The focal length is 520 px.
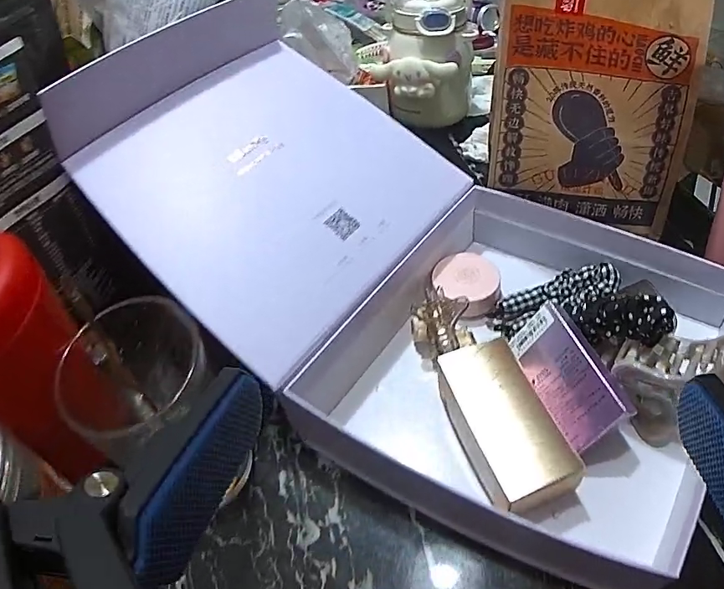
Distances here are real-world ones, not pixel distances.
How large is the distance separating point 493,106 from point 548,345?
175 millimetres

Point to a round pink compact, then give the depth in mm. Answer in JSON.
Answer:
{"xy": [468, 275], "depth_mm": 370}

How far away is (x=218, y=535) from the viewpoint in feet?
0.93

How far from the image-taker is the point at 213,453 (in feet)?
0.32

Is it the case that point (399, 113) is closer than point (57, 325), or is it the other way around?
point (57, 325)

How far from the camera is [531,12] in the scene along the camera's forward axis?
0.29m

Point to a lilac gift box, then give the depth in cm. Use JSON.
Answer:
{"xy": [635, 548], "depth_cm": 23.4}

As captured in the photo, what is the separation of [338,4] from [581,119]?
1.897 feet

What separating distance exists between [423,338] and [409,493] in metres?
0.11

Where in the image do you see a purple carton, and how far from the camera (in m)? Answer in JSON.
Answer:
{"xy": [571, 380], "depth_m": 0.280}

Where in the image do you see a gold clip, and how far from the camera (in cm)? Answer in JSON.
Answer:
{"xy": [437, 325], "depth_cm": 33.3}

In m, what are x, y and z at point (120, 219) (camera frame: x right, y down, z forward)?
(-0.158, -0.042, 0.305)

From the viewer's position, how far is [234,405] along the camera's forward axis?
0.11 metres

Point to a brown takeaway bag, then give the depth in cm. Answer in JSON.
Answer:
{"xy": [593, 86], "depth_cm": 31.6}

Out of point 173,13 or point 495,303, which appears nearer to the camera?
point 495,303

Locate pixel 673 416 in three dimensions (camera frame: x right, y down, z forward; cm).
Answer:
(18.3, 8.1, 26.5)

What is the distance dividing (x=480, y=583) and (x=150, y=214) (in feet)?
0.96

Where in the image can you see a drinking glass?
[133, 370]

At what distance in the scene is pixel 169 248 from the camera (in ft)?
1.00

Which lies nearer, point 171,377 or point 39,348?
point 39,348

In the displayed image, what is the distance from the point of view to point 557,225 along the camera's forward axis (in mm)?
364

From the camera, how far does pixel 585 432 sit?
0.26 meters

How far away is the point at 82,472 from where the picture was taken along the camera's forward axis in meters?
0.30
